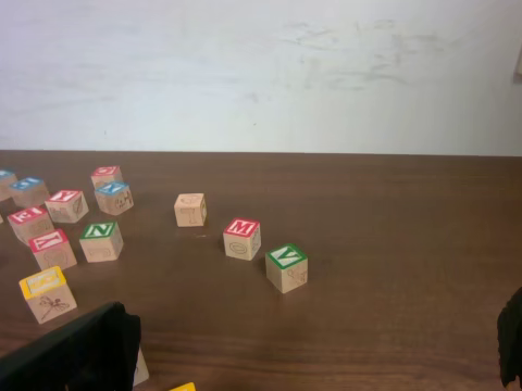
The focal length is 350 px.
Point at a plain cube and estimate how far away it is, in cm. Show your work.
Pixel: (189, 205)
Endpoints: (190, 193), (190, 226)
Size in pixels = 226 - 193 = 33 px
Physical size ~ 3.9 cm
Depth = focal length * physical size / size in pixels = 350 * 3.9 / 33 = 41.4 cm
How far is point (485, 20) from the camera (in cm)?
51.3
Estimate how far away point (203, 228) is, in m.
0.425
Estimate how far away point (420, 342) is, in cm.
28.7
